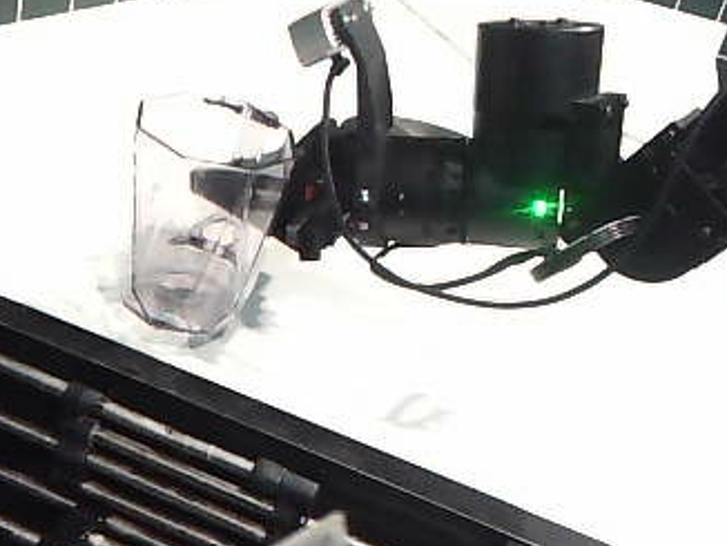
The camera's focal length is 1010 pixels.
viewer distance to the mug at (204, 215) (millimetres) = 469
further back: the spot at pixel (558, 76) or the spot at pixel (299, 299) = spot at pixel (299, 299)
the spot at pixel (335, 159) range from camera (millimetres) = 522
